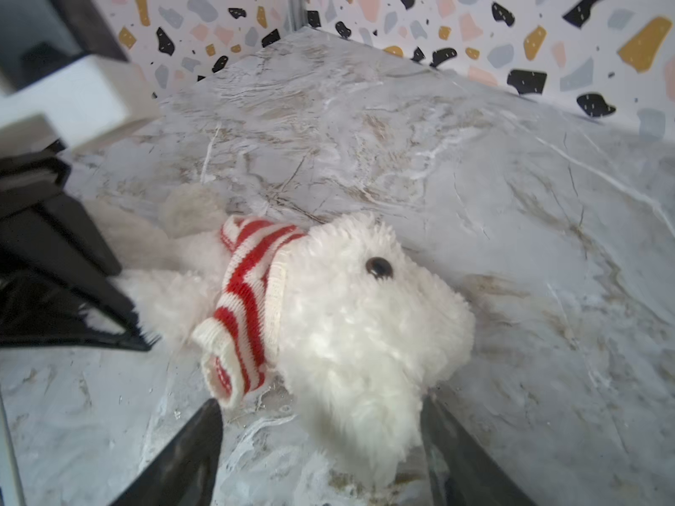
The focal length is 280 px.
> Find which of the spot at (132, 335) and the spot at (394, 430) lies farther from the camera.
the spot at (132, 335)
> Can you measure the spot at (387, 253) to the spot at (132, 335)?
about 14.2 cm
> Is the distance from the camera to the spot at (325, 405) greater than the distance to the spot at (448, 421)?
yes
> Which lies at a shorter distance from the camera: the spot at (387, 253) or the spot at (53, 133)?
the spot at (53, 133)
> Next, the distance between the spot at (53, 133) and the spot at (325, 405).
about 14.9 cm
